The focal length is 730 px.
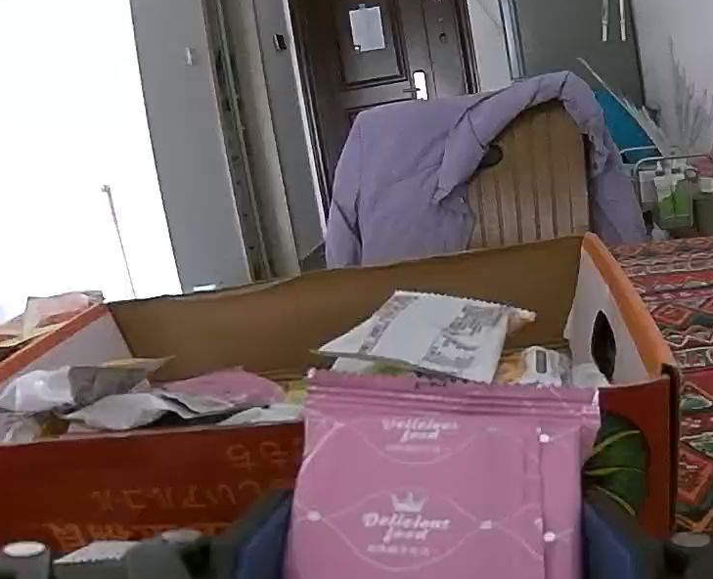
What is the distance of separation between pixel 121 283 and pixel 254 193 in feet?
4.09

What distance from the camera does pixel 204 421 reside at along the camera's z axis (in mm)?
296

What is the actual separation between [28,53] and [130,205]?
0.83 m

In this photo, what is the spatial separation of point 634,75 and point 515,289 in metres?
2.78

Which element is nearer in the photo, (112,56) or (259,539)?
(259,539)

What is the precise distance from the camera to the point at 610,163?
1164 millimetres

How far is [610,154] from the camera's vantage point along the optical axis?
1163 mm

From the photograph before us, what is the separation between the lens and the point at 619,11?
9.092 ft

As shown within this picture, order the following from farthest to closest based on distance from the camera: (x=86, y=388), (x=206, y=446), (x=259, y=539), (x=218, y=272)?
1. (x=218, y=272)
2. (x=86, y=388)
3. (x=206, y=446)
4. (x=259, y=539)

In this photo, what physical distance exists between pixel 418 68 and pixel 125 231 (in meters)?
2.52

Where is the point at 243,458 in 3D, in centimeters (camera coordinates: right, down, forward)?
(-3.8, 5.5, 23.5)

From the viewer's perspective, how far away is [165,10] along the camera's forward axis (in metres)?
3.03

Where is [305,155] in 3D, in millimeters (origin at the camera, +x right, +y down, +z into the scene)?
(-344, -881, 4763)

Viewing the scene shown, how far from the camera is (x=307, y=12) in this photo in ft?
15.38

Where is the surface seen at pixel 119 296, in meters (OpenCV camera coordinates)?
(-1.010, 0.022, 2.990)

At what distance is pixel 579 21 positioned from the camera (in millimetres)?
2836

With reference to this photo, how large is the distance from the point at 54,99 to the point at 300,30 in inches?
90.56

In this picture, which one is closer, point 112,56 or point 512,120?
point 512,120

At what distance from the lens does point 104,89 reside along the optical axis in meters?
2.78

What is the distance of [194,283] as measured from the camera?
122.19 inches

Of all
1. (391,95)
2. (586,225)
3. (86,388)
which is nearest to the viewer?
(86,388)

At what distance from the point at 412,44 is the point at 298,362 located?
4509 mm
